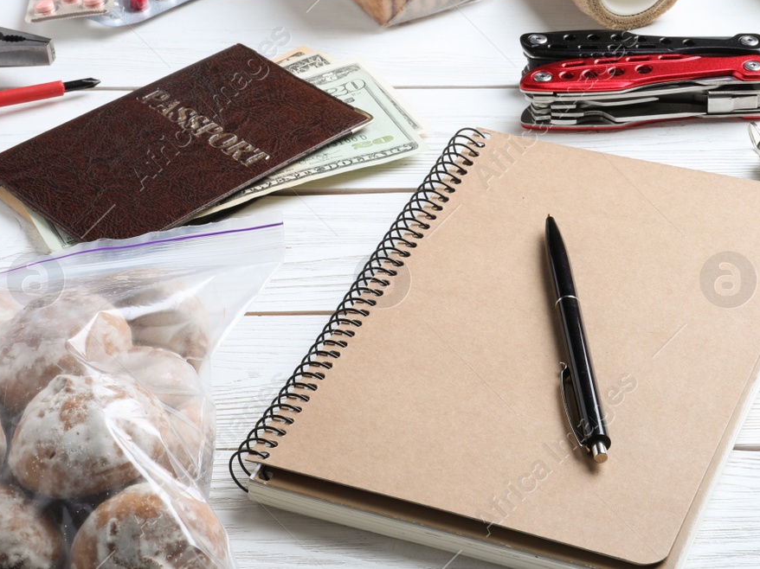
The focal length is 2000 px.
Ranking the red handle grip at (646,73) and the black pen by depth, the farther comes out as the red handle grip.
